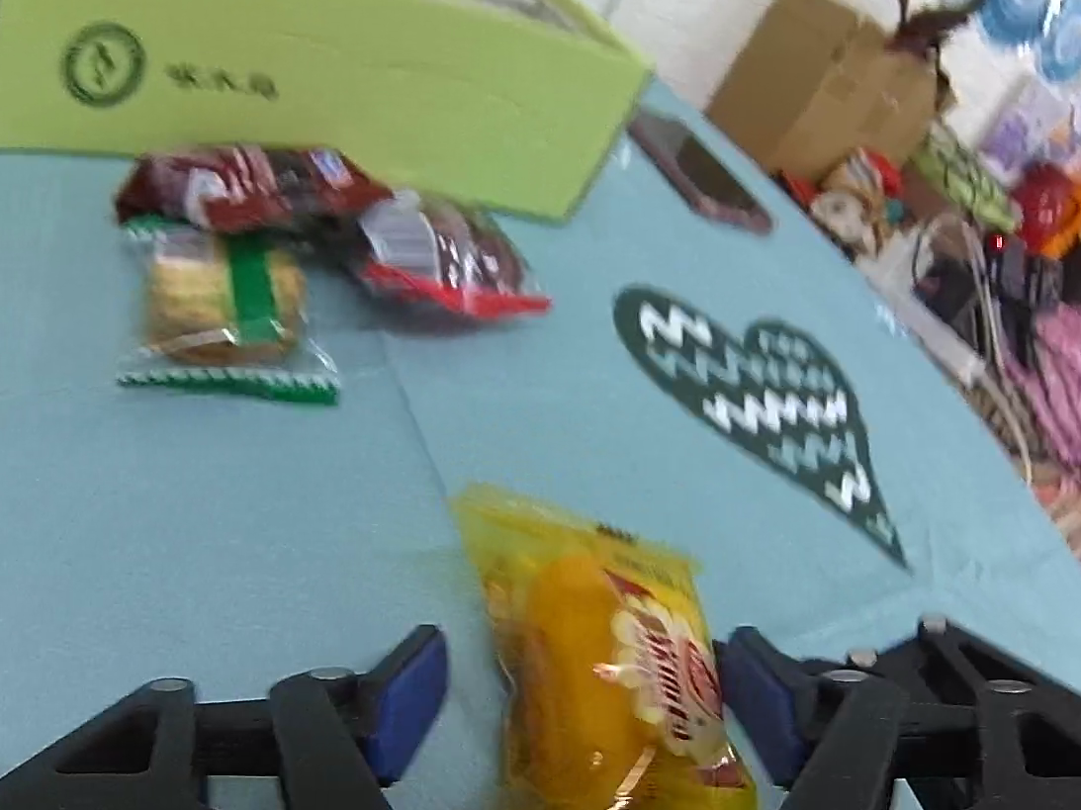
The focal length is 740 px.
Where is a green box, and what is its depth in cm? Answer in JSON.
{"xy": [448, 68], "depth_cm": 26.2}
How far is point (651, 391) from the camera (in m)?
0.290
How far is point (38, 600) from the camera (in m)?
0.129
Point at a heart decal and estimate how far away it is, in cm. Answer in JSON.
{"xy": [766, 390], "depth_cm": 33.0}
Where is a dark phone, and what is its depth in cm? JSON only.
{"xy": [706, 184], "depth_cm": 46.9}
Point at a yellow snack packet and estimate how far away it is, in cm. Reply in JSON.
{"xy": [618, 747], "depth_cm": 12.3}
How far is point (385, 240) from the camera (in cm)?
22.1
